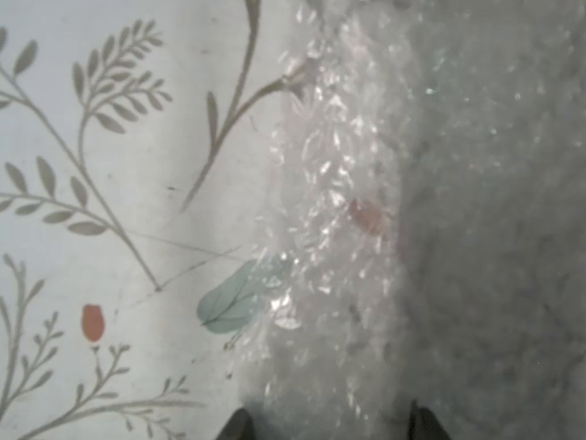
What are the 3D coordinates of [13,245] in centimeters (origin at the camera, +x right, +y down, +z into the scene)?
(-6.4, 0.5, 9.8)

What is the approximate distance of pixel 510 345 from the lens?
93 mm

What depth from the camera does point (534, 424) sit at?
0.094 m

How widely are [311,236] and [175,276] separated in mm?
34

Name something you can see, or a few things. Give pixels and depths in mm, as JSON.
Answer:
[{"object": "wrap", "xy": [328, 231], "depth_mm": 93}]

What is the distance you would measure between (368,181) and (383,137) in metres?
0.011

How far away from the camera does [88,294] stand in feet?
0.323

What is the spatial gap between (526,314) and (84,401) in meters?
0.112

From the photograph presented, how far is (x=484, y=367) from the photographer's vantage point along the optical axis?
3.69 inches

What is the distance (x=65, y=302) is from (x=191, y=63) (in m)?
0.061

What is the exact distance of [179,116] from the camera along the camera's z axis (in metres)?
0.094

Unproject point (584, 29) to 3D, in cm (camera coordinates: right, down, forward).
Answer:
(7.1, -4.4, 8.5)

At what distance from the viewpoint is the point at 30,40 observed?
3.68 inches

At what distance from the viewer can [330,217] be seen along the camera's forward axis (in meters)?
0.093

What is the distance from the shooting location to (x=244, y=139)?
0.305ft
